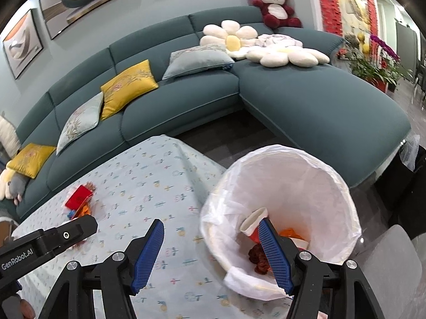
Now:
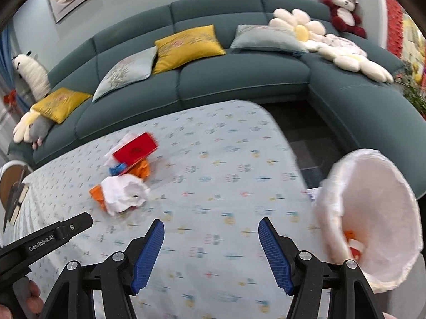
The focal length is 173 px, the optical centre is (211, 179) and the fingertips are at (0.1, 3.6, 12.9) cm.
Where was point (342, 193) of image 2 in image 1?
[230, 200]
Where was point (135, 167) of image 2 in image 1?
[80, 212]
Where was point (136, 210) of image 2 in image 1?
[84, 243]
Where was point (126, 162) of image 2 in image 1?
[75, 209]
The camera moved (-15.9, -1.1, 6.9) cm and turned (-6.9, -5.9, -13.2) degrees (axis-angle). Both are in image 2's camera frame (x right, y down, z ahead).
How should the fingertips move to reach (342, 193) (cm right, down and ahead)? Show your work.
In image 1: (230, 200)
Lens distortion: too large to triangulate
Depth by eye ≈ 21.2 cm
Right of the camera ≈ 20.5 cm
Down from the camera ≈ 2.2 cm
From the fingertips = (right, down, depth) - fingertips = (20.5, 2.2, 21.2) - (0.1, 3.6, 12.9) = (20.4, -1.4, 8.3) cm
If I closed now, would that point be between the fingertips? no
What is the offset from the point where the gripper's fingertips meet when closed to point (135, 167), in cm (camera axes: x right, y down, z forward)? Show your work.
In image 1: (80, 212)
Lens distortion: too large to triangulate
Depth by eye ≈ 31.4 cm
Right of the camera ≈ -14.8 cm
Down from the camera ≈ -2.2 cm
From the fingertips = (right, down, depth) - fingertips = (-14.8, -2.2, 31.4) - (0.1, 3.6, 12.9) = (-14.9, -5.8, 18.5) cm
If I closed now, would that point be between the fingertips? no
